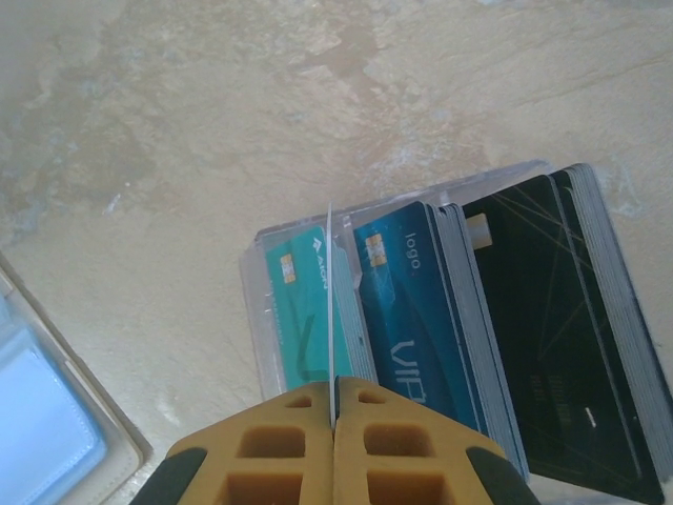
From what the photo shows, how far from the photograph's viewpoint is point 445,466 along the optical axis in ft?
0.19

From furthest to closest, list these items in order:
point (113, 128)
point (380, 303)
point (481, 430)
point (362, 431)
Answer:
1. point (113, 128)
2. point (380, 303)
3. point (481, 430)
4. point (362, 431)

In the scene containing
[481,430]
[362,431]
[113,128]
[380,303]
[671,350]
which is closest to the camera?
[362,431]

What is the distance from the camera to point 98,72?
212 millimetres

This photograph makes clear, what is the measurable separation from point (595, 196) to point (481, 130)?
9.4 centimetres

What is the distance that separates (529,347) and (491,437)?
29mm

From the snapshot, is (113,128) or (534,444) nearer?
(534,444)

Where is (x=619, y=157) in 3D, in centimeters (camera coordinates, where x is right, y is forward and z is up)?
(13.5, 19.4, 4.4)

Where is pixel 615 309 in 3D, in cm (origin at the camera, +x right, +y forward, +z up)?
(7.5, 11.0, -1.6)

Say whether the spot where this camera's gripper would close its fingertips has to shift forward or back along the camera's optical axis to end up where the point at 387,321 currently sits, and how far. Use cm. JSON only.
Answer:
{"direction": "forward", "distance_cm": 5.1}

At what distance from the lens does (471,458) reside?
0.200 feet

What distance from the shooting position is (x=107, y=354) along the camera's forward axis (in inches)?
7.49

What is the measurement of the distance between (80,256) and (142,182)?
0.05 m

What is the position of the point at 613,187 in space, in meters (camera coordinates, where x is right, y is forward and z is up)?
(0.131, 0.192, 0.029)

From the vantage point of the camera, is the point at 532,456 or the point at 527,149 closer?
the point at 532,456

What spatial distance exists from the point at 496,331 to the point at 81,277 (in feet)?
0.61

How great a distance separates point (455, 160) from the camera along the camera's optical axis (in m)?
0.20

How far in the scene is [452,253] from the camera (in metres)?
0.13

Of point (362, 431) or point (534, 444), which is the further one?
point (534, 444)

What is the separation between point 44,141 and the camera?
0.21 metres

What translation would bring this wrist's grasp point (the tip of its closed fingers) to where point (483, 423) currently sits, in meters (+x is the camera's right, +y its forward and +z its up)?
(0.043, 0.026, -0.016)

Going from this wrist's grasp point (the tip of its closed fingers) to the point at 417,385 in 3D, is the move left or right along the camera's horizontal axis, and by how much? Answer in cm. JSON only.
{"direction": "right", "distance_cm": 2.7}

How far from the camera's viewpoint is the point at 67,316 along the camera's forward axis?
0.636 feet

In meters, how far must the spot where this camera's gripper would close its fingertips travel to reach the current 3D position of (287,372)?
0.07

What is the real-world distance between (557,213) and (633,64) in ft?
0.47

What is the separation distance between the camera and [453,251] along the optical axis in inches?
4.99
